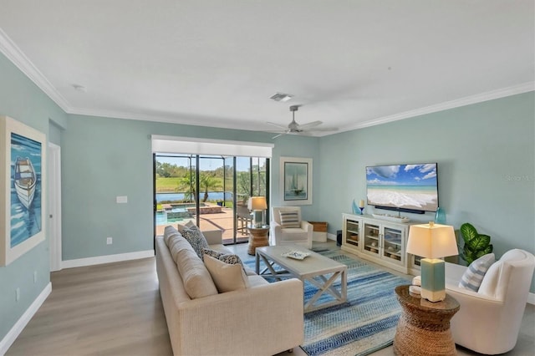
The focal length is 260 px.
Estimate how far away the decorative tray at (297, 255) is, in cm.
339.3
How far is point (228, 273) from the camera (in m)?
2.016
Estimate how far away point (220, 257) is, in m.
2.262
